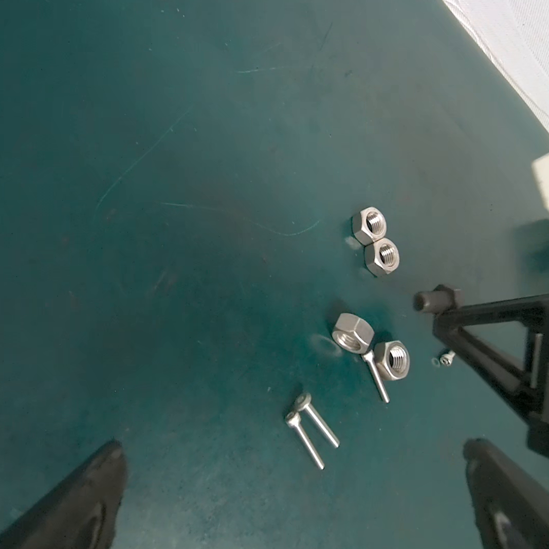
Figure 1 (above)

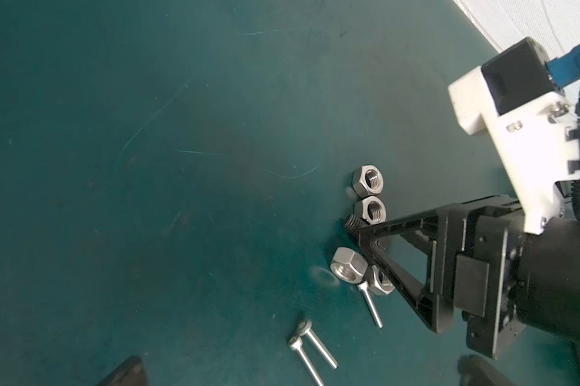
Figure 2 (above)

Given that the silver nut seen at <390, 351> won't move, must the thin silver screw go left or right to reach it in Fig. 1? right
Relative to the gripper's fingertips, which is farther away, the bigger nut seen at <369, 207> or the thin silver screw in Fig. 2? the bigger nut
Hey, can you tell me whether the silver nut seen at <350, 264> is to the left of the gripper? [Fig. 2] no
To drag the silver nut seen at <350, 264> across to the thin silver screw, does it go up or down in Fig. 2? down
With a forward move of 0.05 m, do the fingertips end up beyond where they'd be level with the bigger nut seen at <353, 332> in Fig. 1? no
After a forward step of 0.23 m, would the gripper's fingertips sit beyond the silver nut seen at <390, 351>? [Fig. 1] yes
